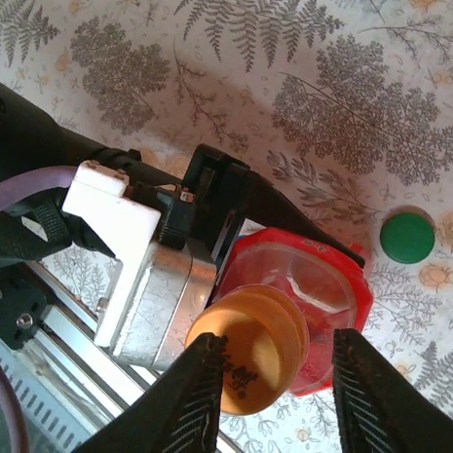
(1) Going from the top of the image toward the bottom, which do you get to later: the orange cap at 250,348 or the green cap at 407,236?
Solution: the orange cap
(2) If depth is the z coordinate along the optical axis, pointing away from the lens, is the depth of the orange cap at 250,348 higher than that of the green cap at 407,236?
Solution: no
(3) Which side of the green cap at 407,236 needs a block so the orange cap at 250,348 can't slide sideways into it, right or left, from the camera's view?
Solution: left
(4) If paint floods the photo upward from the bottom, does the orange cap at 250,348 stay clear of it longer than the green cap at 407,236?
Solution: no
(5) Wiping the photo from its left edge toward its right edge, which gets reached sooner, the orange cap at 250,348 or the green cap at 407,236?
Solution: the orange cap
